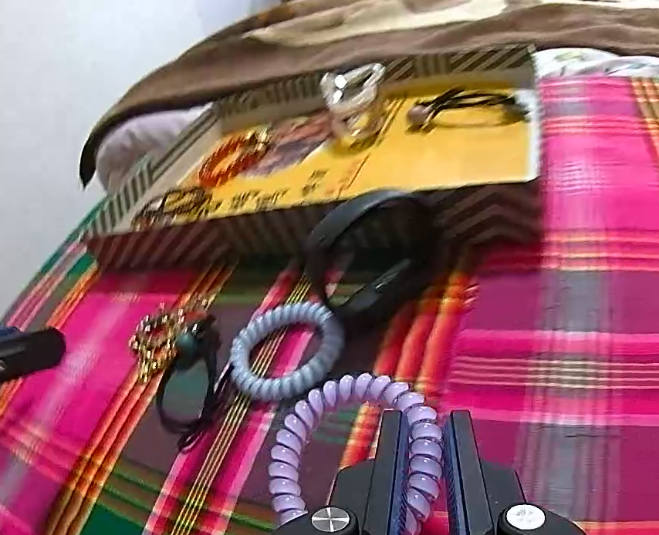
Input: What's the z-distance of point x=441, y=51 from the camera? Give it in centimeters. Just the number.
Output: 66
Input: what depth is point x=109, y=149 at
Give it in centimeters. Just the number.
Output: 83
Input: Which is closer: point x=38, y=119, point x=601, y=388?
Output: point x=601, y=388
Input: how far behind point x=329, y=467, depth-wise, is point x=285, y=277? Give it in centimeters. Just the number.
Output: 10
